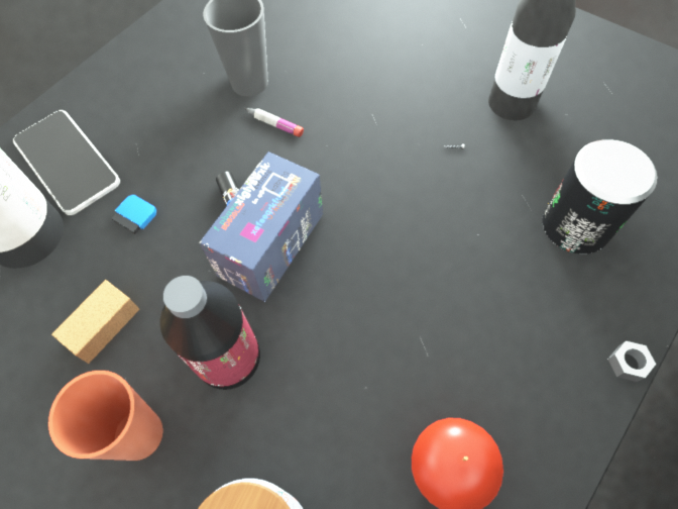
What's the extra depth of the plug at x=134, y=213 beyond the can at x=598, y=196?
4.6 inches, approximately.
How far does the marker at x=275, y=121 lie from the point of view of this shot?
Roughly 26.8 inches.
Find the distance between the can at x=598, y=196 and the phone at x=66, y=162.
Close to 23.8 inches.
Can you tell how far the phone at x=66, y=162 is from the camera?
26.2 inches, roughly.
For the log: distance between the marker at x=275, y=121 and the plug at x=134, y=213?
About 8.2 inches apart.
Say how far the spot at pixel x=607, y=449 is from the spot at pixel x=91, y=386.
Straight line: 18.4 inches.
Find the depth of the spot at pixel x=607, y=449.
Depth: 19.9 inches.
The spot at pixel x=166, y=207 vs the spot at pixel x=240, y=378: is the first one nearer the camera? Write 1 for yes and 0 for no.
0
